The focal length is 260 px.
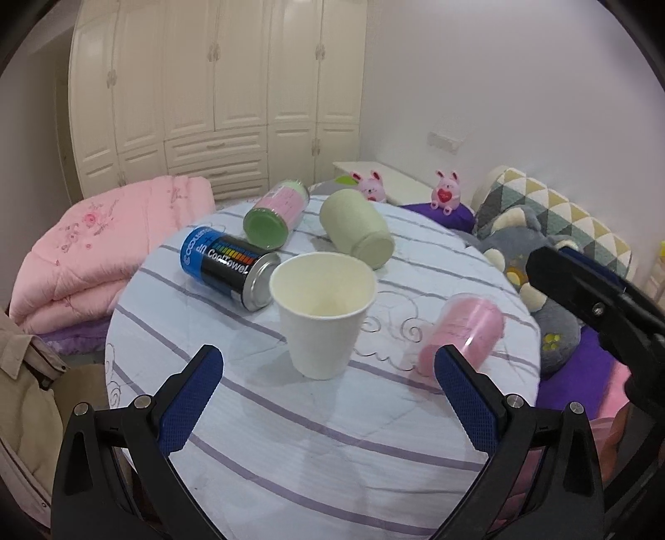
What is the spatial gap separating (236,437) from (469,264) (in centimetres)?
37.4

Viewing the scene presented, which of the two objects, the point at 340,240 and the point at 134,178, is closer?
the point at 340,240

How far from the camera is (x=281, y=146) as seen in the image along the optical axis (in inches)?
71.10

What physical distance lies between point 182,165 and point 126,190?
627 millimetres

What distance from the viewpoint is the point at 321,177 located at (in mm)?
2097

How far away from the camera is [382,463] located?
0.14 meters

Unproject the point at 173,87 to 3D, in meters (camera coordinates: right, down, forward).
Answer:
(-1.061, -1.288, 1.183)

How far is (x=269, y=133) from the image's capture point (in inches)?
67.22

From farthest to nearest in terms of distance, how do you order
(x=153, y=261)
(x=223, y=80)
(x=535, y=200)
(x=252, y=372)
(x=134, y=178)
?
(x=134, y=178)
(x=223, y=80)
(x=535, y=200)
(x=153, y=261)
(x=252, y=372)

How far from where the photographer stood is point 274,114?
5.343 feet

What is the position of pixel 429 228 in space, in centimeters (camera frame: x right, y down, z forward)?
(18.6, -8.2, 43.6)

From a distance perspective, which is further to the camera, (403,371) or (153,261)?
(153,261)

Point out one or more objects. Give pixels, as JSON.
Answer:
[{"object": "upright paper cup", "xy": [324, 316]}]

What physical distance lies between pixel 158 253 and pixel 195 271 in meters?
0.14

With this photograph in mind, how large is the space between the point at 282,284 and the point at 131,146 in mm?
1988

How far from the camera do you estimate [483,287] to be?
30.8 centimetres

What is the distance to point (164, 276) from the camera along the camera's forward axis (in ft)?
0.96

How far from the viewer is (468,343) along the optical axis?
6.82 inches
